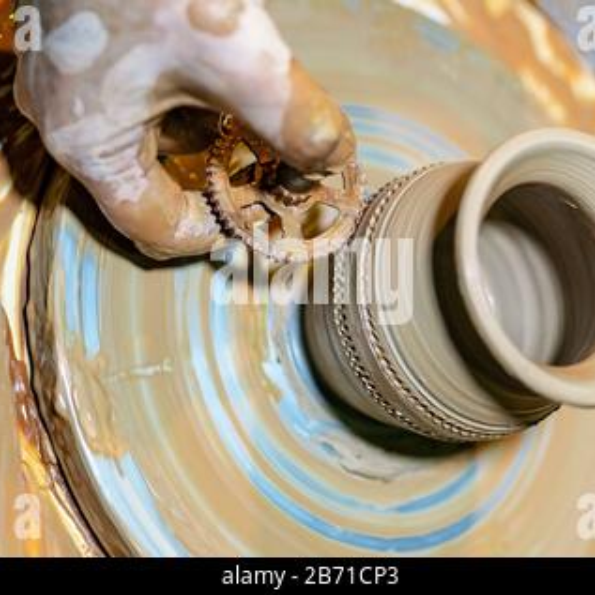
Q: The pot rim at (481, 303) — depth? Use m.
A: 0.535 meters
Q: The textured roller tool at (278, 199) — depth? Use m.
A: 0.601 meters
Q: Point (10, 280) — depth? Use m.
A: 0.662 meters
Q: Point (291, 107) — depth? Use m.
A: 0.519 meters
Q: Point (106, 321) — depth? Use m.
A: 0.642 meters
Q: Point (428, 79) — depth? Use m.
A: 0.742 meters
